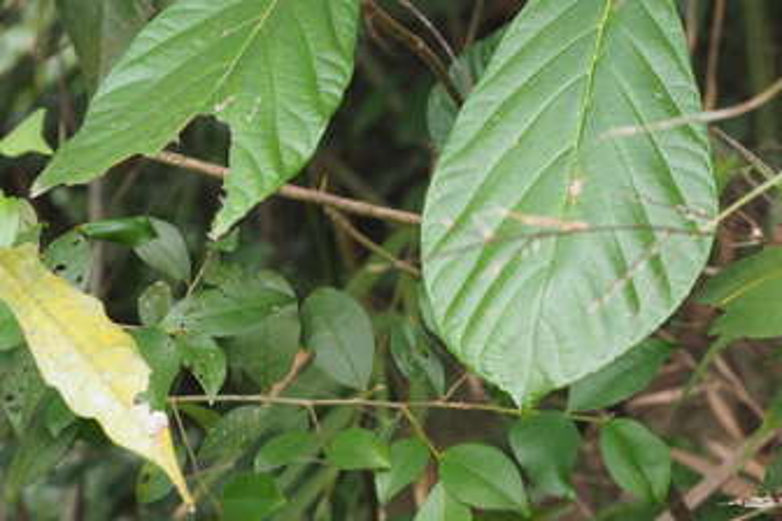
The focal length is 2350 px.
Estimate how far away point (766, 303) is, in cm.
75.7
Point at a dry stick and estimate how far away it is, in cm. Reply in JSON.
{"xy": [294, 191], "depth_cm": 81.9}
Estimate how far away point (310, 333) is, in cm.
83.9
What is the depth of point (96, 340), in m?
0.69
